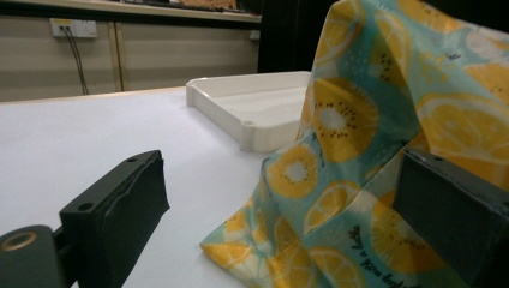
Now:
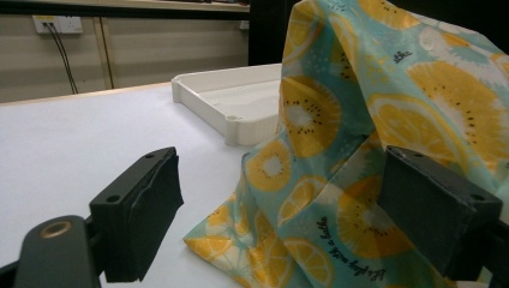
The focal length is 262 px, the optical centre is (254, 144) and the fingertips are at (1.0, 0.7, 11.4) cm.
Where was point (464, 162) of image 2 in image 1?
out of view
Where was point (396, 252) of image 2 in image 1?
[434, 268]
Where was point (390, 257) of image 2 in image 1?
[427, 272]
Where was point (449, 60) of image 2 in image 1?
[502, 63]
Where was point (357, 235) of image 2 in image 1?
[391, 247]
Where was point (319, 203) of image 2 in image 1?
[352, 211]
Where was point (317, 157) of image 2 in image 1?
[350, 162]
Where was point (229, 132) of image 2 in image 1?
[245, 137]
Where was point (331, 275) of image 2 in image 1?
out of view
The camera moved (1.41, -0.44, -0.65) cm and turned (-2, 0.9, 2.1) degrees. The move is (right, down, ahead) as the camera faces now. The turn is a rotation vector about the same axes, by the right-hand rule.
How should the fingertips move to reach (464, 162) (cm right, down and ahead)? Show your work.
Same point in image 1: out of view, so can't triangulate
Estimated depth ≈ 8.3 cm
Right of the camera = (x − centre x) × depth / focal length = (464 − 254) × 8.3 / 262 = 6.7 cm
Down from the camera = (y − centre y) × depth / focal length = (162 − 144) × 8.3 / 262 = 0.6 cm
From the fingertips = (right, down, depth) − fingertips = (6.7, 0.6, 8.3) − (1.0, 0.7, 11.4) = (5.7, -0.1, -3.1) cm
If I closed now, would that point be between the fingertips? no
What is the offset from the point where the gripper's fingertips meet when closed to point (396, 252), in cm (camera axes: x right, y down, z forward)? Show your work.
Same point in image 1: (434, 268)
Lens distortion: small
Corrected for the turn = (434, 268) rotated by (2, -0.9, -2.1) degrees = (429, 249)
Shift in x = 429 − 396 = 33 px
Pixels from centre = 429 − 254 = 175 px
Depth = (focal length × move right − pixels from centre × move ahead) / shift = (262 × 1.41 − 175 × (-0.65)) / 33 = (369.42 − (-113.75)) / 33 = 483.17 / 33 = 14.6 cm
Right of the camera = (x − centre x) × depth / focal length = (396 − 254) × 14.6 / 262 = 7.9 cm
Down from the camera = (y − centre y) × depth / focal length = (252 − 144) × 14.6 / 262 = 6.0 cm
From the fingertips = (right, down, depth) − fingertips = (7.9, 6.0, 14.6) − (1.0, 0.7, 11.4) = (6.9, 5.3, 3.2) cm
If I closed now, would that point be between the fingertips? no
